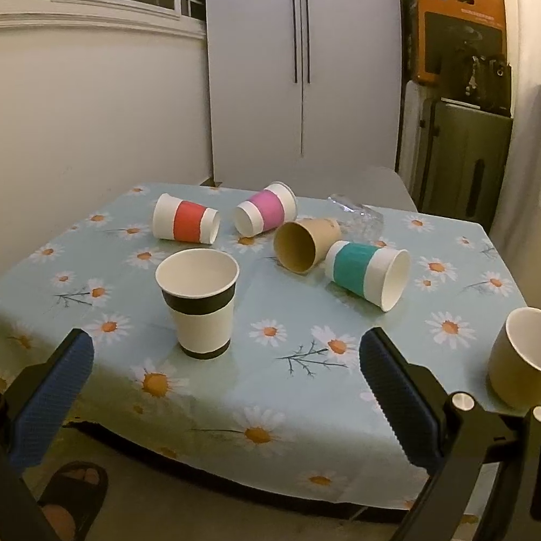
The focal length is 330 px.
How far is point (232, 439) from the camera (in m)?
0.26
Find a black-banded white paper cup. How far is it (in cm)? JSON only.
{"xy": [196, 281], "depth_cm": 28.4}
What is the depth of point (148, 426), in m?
0.31
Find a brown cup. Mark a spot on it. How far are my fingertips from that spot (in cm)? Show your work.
Where the fingertips would meet: pixel (226, 333), depth ≈ 12.9 cm
Brown cup: pixel (301, 244), depth ≈ 43.1 cm
Ahead = object depth - fingertip depth = 43.1 - 12.9 = 30.2 cm
Right of the fingertips ≈ 10.2 cm
Down from the fingertips ≈ -3.2 cm
Straight-line distance = sqrt(ahead^2 + right^2 + down^2) = sqrt(30.2^2 + 10.2^2 + (-3.2)^2) = 32.0 cm
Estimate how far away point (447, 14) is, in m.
0.85
